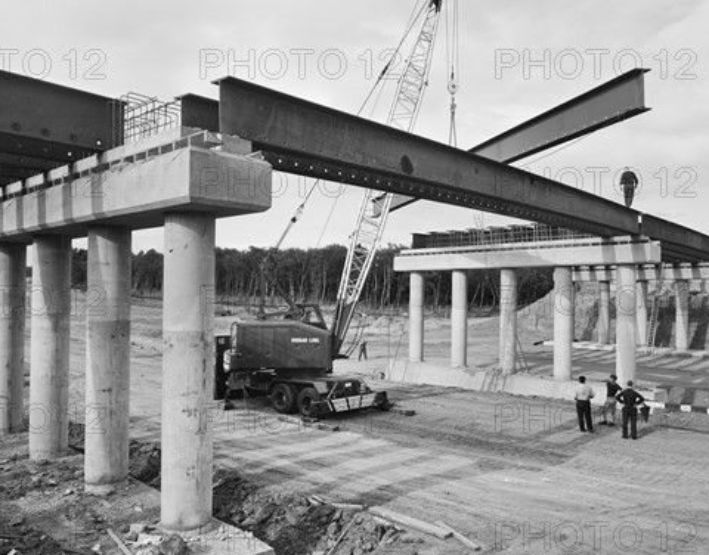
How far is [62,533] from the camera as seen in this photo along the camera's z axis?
31.2ft

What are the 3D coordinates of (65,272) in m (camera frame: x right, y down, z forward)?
(-6.29, -0.11, 13.68)

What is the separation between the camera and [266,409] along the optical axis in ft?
65.9

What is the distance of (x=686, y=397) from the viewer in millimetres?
23060

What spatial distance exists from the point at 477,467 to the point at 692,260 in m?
26.9

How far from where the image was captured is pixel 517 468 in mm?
13613

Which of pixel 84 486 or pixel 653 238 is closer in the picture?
pixel 84 486

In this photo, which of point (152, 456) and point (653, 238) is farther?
point (653, 238)

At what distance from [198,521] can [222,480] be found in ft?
10.3

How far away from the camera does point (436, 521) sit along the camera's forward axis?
33.1 feet

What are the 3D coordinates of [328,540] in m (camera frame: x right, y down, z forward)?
(-0.40, 4.09, 9.82)

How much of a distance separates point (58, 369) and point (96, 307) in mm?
3144

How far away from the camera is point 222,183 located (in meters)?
8.76

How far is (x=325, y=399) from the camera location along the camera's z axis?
59.9 feet

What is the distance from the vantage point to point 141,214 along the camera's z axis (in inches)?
385

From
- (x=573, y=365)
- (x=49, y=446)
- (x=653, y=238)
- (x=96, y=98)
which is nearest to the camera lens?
(x=96, y=98)

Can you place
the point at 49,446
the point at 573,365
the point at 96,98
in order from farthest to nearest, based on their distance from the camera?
the point at 573,365, the point at 49,446, the point at 96,98

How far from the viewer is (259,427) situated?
1724 centimetres

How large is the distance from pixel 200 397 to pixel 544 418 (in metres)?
13.5

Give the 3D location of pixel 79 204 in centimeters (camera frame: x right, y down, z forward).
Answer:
(-484, -128, 1103)

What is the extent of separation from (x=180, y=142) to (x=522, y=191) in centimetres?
1065

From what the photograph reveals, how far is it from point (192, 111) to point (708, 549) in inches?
391

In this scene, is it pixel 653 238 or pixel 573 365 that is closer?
pixel 653 238
